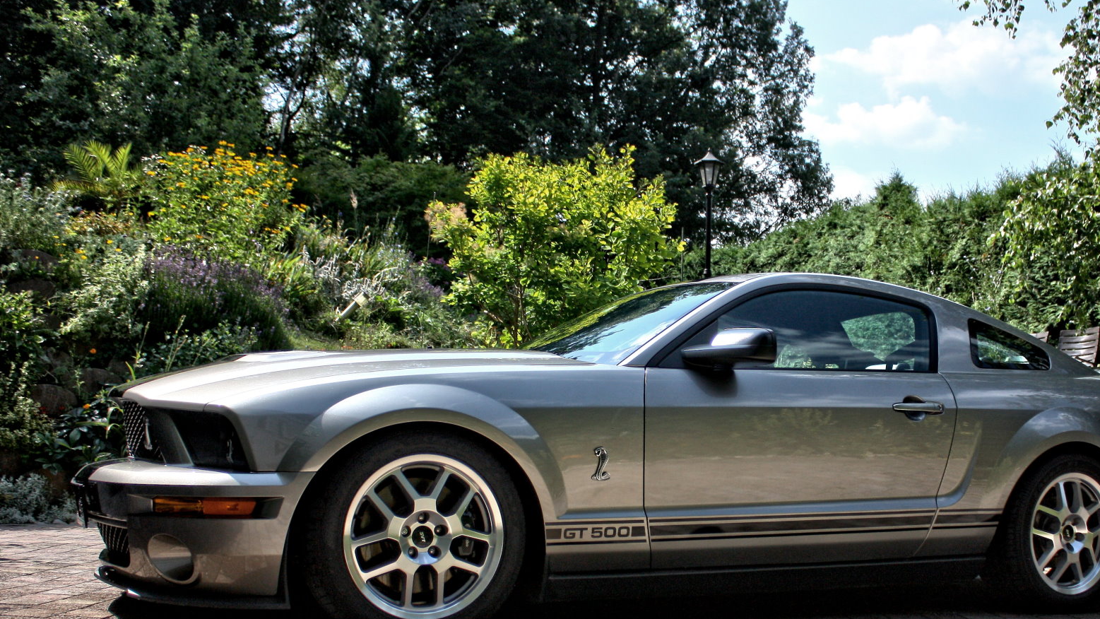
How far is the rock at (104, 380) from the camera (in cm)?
721.9
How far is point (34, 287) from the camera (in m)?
7.352
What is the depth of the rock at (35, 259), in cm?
753.1
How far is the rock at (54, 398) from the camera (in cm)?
691.0
